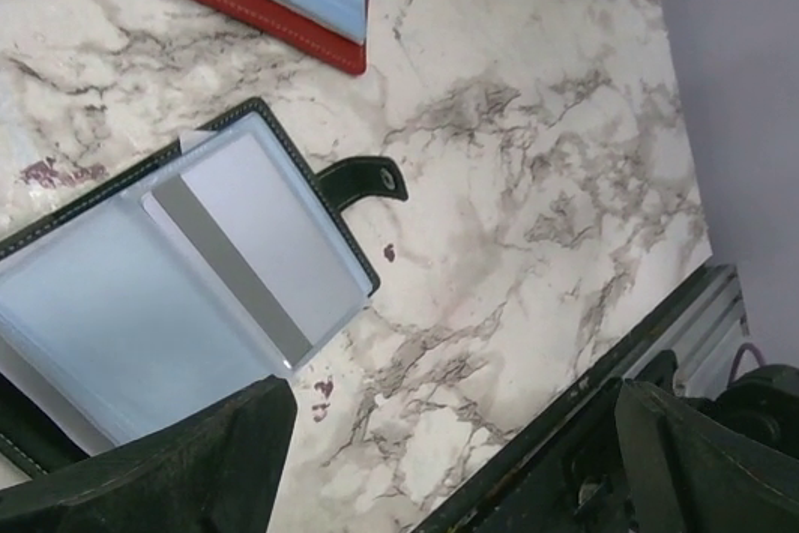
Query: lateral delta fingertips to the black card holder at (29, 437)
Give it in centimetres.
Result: Close to 13.6 centimetres left.
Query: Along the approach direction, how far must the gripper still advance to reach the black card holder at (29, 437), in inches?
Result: Still 0.4 inches.
